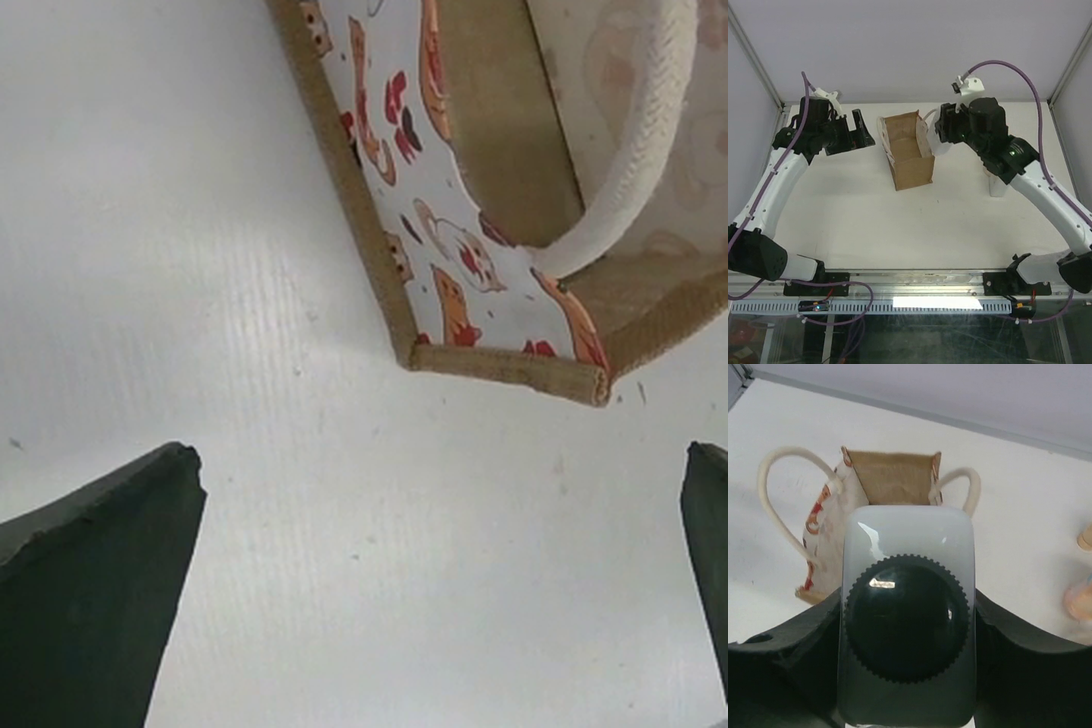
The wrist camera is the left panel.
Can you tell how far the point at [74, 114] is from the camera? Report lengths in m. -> 0.335 m
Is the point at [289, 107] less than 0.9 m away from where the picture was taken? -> Yes
